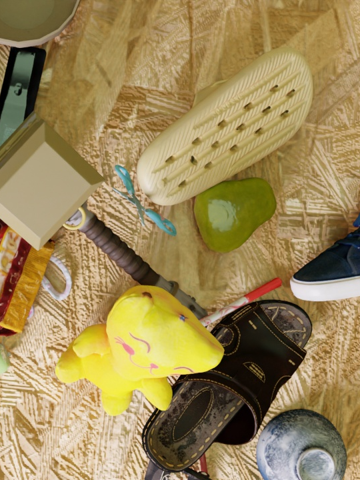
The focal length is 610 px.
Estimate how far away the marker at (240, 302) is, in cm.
76.0
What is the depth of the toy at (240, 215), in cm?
76.9
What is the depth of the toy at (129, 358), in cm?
70.1
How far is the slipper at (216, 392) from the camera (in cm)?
74.1
